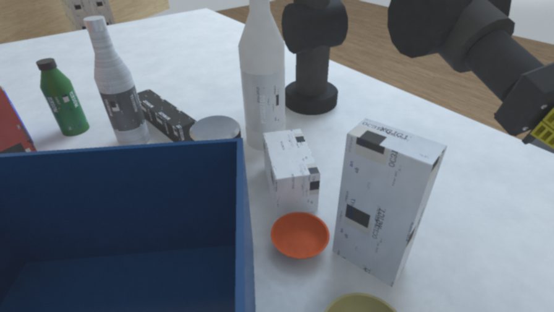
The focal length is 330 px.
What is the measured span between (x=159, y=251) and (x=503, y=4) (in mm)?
515

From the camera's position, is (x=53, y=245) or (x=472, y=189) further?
(x=472, y=189)

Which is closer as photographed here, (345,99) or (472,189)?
(472,189)

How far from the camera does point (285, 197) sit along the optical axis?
1.530 feet

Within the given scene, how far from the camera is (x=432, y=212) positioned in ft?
1.602

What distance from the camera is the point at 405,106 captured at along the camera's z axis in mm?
745

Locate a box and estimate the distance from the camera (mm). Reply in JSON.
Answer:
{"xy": [290, 172], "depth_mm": 454}

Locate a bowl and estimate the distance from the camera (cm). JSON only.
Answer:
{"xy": [300, 235], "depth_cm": 45.4}

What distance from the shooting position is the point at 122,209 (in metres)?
0.388

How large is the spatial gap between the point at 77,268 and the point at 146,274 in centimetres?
9.2

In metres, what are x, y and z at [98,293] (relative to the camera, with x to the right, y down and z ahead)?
(-0.212, 0.163, 0.392)

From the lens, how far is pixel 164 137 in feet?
2.183

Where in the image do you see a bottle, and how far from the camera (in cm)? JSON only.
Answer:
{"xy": [116, 86], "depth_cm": 56.2}

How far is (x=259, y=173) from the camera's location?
22.41 inches

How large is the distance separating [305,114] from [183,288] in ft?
1.458

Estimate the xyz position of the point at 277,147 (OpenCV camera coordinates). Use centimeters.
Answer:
(0.1, -1.4, 50.3)

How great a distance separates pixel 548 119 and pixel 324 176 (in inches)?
12.22

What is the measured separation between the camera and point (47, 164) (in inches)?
13.47

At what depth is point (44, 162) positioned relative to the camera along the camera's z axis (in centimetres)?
34.0

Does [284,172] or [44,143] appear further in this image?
[44,143]
